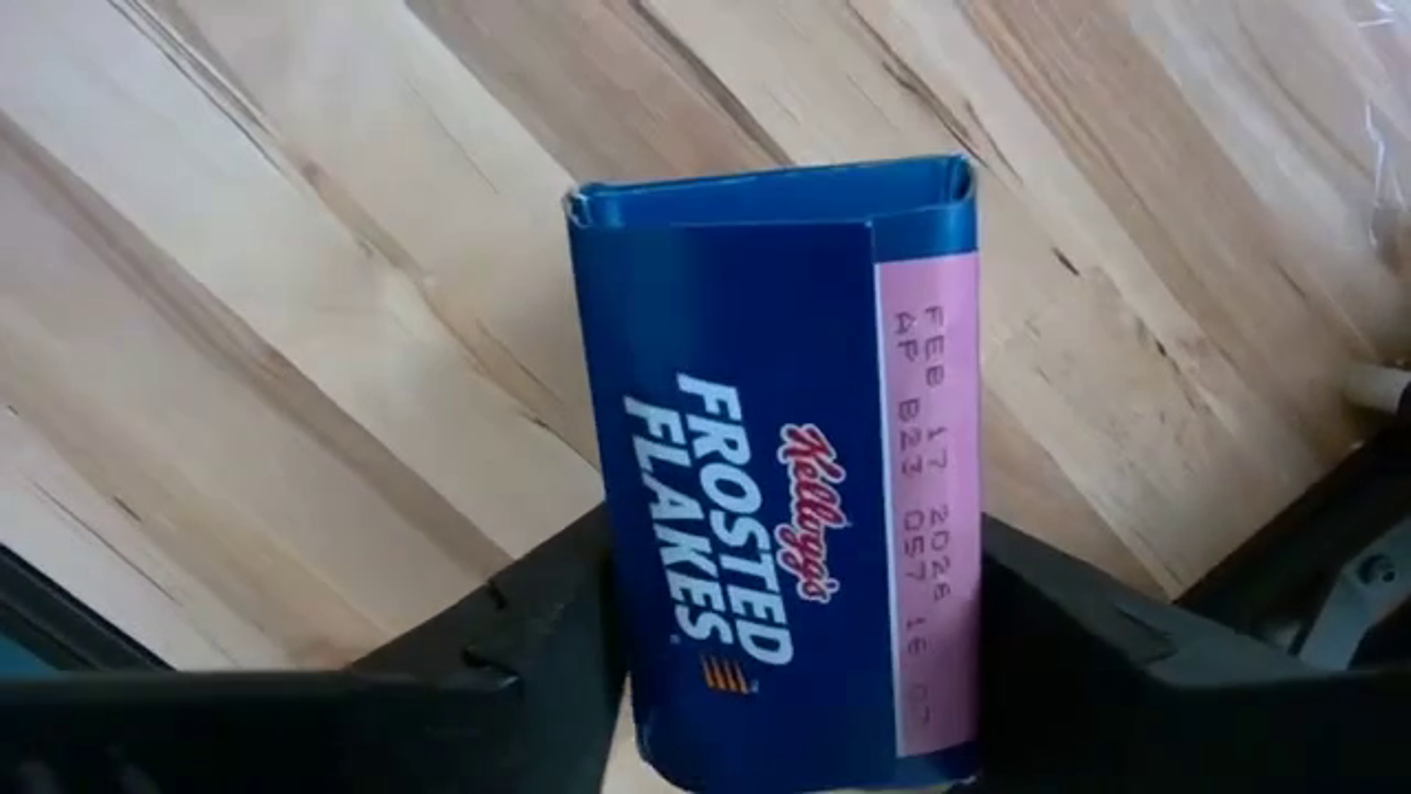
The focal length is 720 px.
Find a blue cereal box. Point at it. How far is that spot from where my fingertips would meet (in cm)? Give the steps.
Where the fingertips would meet: at (790, 520), depth ≈ 10.9 cm
Blue cereal box: at (772, 462), depth ≈ 7.2 cm
Forward = object depth - fingertip depth = 7.2 - 10.9 = -3.7 cm
Right of the fingertips ≈ -0.5 cm
Down from the fingertips ≈ -1.2 cm
Distance = sqrt(forward^2 + right^2 + down^2) = sqrt((-3.7)^2 + (-0.5)^2 + (-1.2)^2) = 3.9 cm
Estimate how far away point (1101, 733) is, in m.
0.062
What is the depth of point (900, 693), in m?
0.076
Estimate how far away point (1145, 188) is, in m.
0.191
